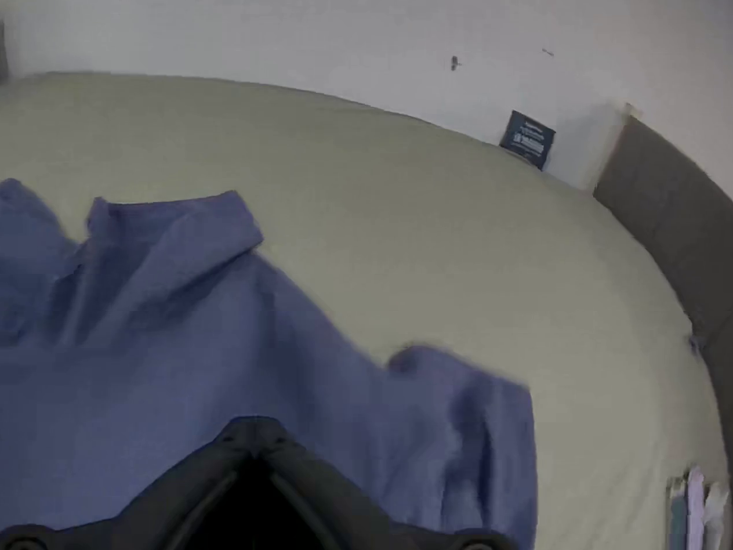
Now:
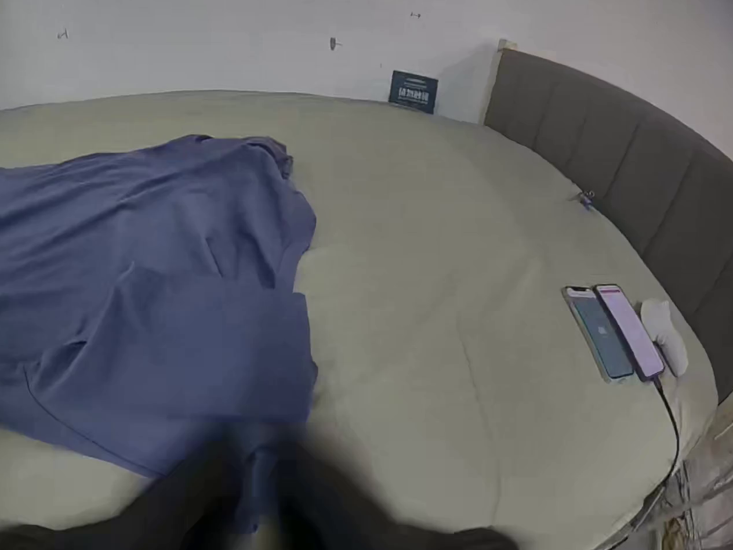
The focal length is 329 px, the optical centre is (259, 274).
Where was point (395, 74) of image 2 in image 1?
[514, 115]
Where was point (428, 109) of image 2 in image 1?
[540, 163]
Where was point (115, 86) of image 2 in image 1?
[181, 65]
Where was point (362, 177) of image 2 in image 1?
[530, 304]
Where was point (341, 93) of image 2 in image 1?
[451, 124]
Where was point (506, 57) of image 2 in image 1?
[630, 127]
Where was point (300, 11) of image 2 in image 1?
[423, 18]
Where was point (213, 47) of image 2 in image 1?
[311, 39]
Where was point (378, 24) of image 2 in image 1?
[507, 54]
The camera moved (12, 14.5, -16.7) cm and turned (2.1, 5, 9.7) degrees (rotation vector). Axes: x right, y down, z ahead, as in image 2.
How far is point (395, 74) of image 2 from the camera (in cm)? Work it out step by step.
In image 1: (514, 115)
Lens distortion: too large to triangulate
Depth by eye ≈ 94.0 cm
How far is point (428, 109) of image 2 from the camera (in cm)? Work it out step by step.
In image 1: (540, 163)
Lens distortion: too large to triangulate
Depth by eye ≈ 100.5 cm
